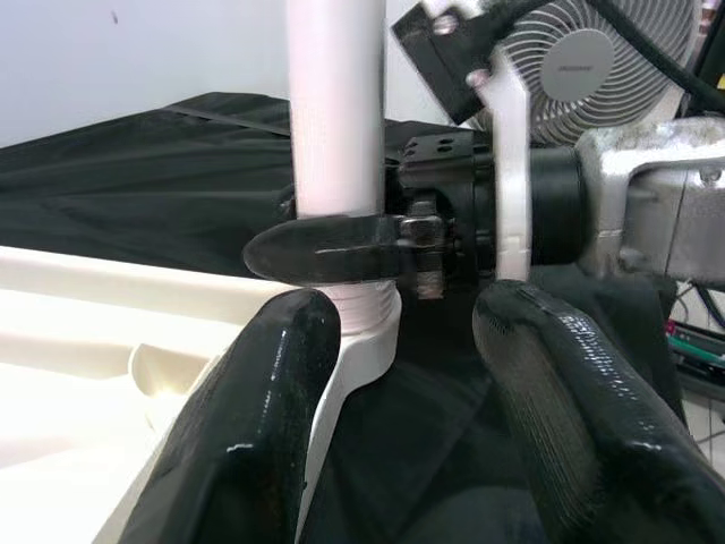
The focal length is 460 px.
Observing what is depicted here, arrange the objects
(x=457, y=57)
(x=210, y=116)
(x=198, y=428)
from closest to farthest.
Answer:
(x=198, y=428) → (x=457, y=57) → (x=210, y=116)

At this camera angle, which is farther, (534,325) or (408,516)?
(408,516)

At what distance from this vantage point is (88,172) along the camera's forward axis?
1.472 ft

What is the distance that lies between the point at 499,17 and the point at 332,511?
0.193 m

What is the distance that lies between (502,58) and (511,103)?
0.046ft

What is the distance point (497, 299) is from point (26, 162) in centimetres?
52.4

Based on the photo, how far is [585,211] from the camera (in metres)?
0.161

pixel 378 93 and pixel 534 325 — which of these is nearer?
pixel 534 325

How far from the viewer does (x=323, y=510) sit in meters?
0.192

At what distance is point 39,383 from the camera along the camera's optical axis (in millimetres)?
217

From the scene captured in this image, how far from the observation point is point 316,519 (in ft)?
0.616

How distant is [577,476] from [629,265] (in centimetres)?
12.2

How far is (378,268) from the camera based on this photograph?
15.6 cm

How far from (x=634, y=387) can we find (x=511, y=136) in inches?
4.26

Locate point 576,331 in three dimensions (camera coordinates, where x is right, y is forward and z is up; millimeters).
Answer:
(32, 70, -9)

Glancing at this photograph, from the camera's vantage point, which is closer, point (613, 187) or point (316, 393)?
point (316, 393)

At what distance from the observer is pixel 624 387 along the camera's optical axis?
0.200ft

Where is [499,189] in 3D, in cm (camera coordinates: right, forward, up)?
(4.5, 15.6, 2.8)

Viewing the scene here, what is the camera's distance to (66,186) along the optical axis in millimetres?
429

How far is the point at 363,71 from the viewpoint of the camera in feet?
0.548

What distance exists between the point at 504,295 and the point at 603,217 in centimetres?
8.7

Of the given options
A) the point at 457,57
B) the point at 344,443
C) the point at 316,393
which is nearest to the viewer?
the point at 316,393

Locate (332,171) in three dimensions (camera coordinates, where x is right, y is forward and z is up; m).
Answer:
(-0.013, 0.176, 0.038)
